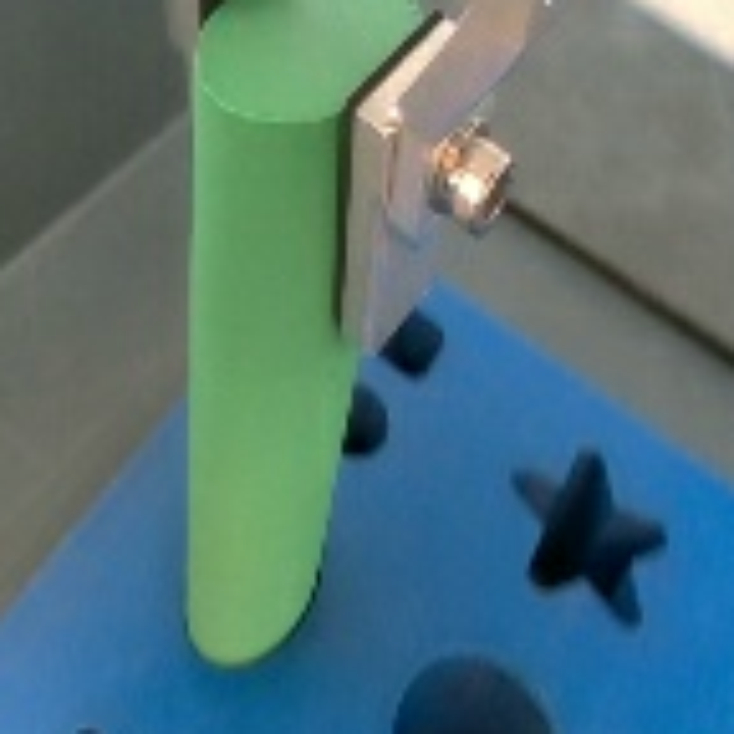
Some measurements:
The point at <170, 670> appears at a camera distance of eight inches.
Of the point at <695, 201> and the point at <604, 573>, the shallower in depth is the point at <604, 573>.
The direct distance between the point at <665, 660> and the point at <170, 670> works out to five inches.
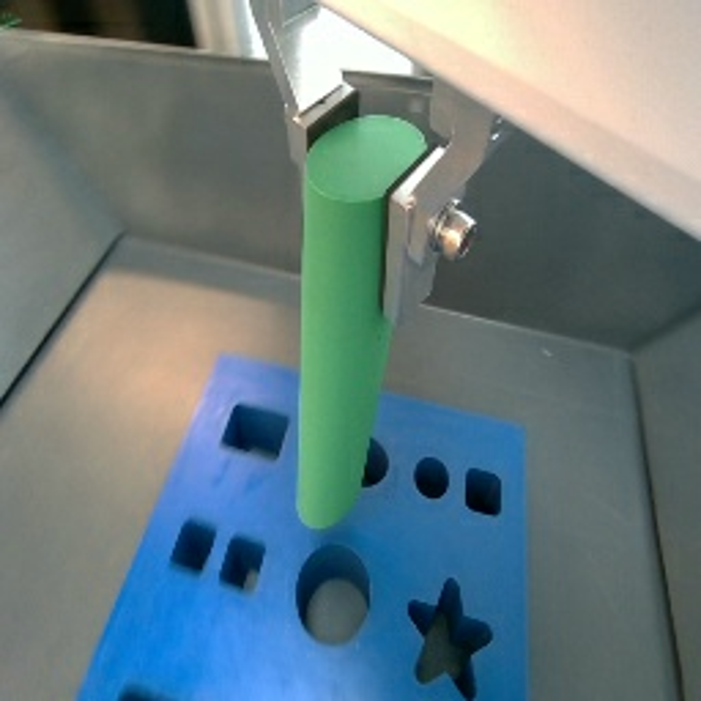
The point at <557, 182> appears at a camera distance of thirteen inches.
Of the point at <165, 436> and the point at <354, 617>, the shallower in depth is the point at <354, 617>.
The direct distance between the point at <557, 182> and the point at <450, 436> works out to seven inches.
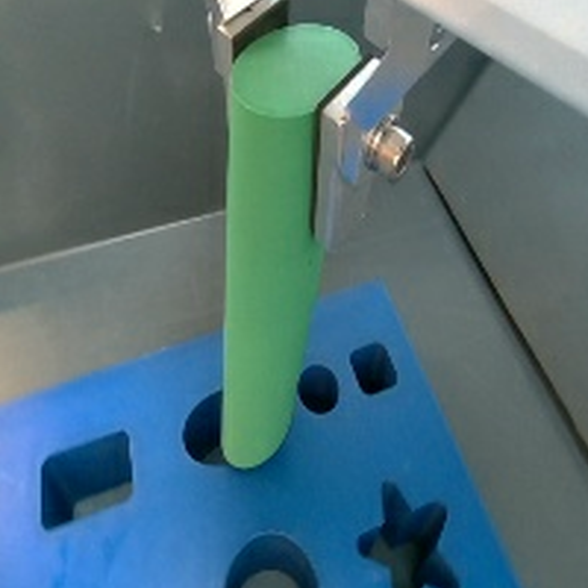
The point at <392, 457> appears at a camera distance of nine inches.
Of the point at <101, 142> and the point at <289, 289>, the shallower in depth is the point at <289, 289>.
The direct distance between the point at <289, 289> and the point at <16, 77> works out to ten inches.
